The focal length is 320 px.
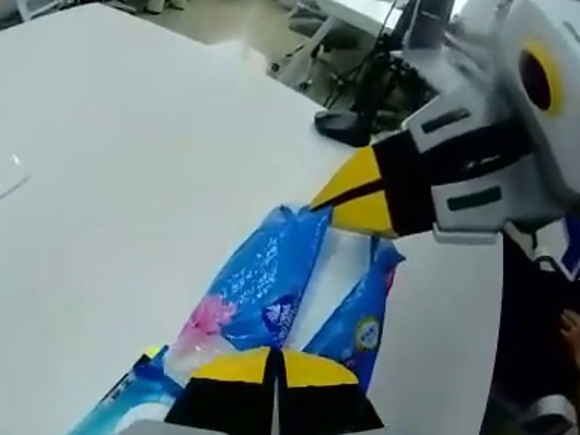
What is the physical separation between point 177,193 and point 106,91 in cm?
24.0

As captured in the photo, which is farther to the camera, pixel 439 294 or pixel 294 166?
pixel 294 166

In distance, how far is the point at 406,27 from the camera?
603 millimetres

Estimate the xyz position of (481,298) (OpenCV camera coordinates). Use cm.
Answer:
(26.1, 11.3, 36.7)

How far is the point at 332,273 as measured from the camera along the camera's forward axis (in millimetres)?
159

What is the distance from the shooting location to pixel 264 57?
7.438 ft

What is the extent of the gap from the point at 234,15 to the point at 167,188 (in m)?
3.287

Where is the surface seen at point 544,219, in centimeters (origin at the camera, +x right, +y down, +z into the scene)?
(11.4, 0.2, 10.9)

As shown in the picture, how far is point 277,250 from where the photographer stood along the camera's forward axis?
0.510 ft

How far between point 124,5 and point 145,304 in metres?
3.251

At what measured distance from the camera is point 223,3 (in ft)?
9.979

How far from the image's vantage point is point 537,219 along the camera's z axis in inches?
4.36

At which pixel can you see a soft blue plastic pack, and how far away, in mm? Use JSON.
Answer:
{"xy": [274, 282], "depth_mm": 143}

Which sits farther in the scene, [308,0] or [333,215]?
[308,0]

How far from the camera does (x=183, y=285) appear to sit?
0.862 ft

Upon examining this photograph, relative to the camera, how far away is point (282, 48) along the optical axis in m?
2.495

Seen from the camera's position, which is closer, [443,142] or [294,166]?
[443,142]

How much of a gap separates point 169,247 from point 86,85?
329 mm

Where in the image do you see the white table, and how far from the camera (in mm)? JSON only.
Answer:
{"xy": [80, 140], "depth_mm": 320}
